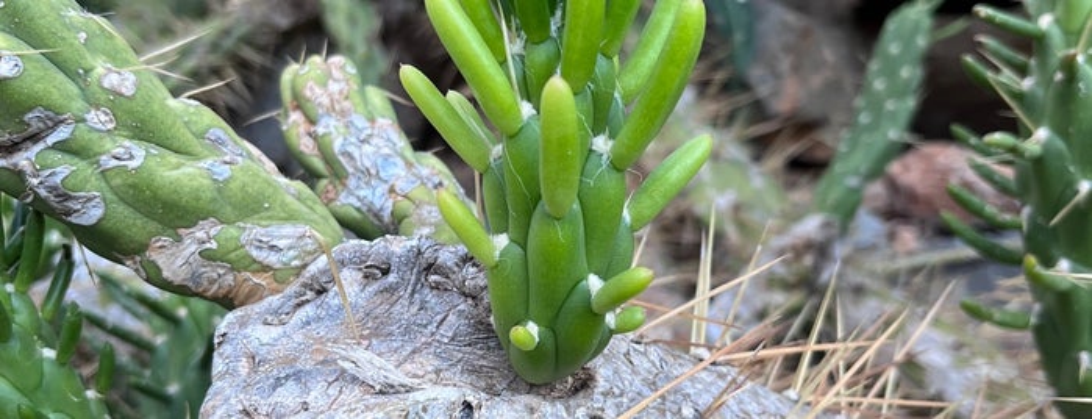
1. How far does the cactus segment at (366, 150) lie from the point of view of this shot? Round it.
About 18 inches
